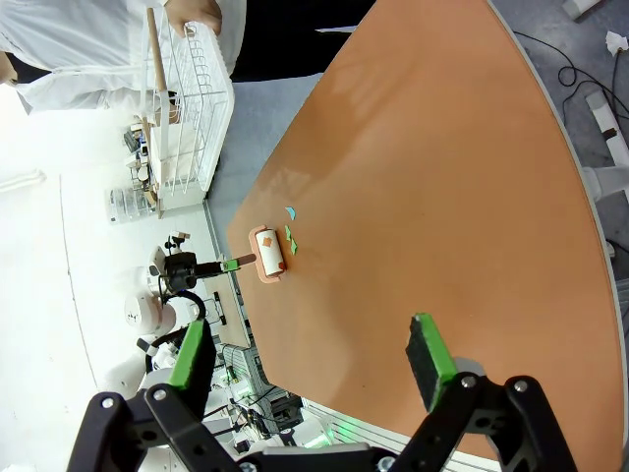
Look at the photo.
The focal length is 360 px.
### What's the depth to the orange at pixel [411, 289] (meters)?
orange not visible

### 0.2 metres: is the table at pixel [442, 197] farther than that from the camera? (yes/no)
yes

